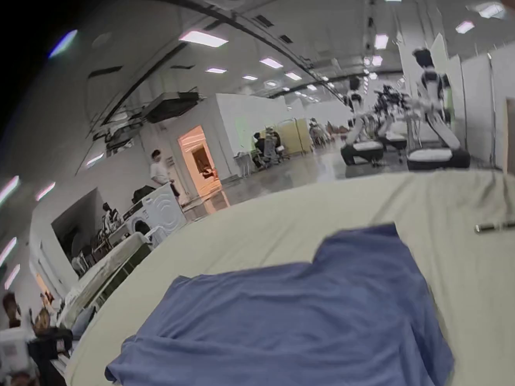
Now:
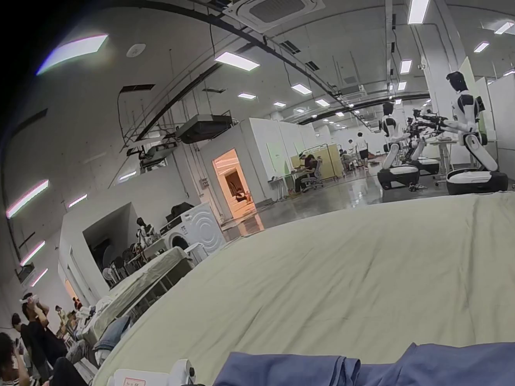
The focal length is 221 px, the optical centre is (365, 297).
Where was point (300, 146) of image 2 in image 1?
[268, 121]
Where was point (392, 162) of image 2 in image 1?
[356, 138]
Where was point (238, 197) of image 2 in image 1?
[205, 174]
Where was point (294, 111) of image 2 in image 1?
[265, 84]
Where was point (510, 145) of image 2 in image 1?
[479, 124]
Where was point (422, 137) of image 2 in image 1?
[390, 113]
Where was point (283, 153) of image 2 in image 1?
[250, 128]
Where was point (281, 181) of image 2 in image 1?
[247, 156]
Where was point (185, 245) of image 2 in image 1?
[146, 229]
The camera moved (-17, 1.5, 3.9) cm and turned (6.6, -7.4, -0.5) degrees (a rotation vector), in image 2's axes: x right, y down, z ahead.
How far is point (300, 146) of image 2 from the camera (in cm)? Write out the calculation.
In image 1: (268, 121)
Lens distortion: too large to triangulate
Estimated depth ≈ 658.6 cm
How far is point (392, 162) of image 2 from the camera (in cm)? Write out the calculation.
In image 1: (356, 138)
Lens distortion: too large to triangulate
Estimated depth ≈ 335.5 cm
